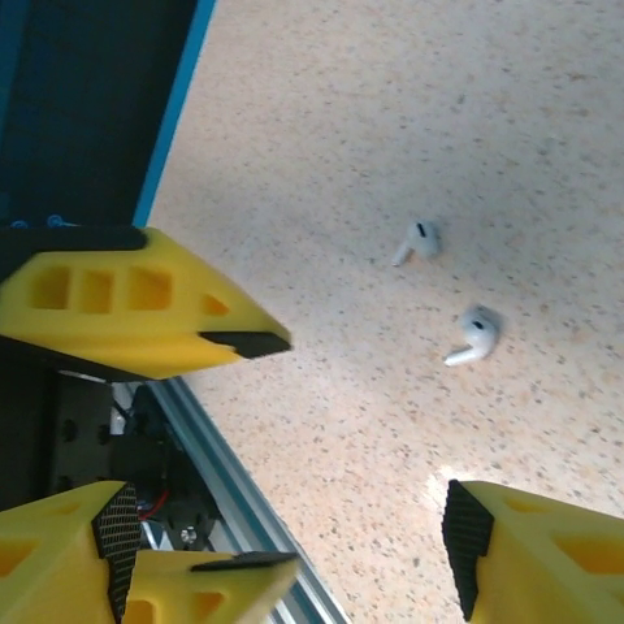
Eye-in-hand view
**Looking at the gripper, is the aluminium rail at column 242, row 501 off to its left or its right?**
I'd say left.

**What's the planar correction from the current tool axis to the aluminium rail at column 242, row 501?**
Move the gripper 34 millimeters left and 236 millimeters down.

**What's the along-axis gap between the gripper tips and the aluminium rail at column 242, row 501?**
227 millimeters.

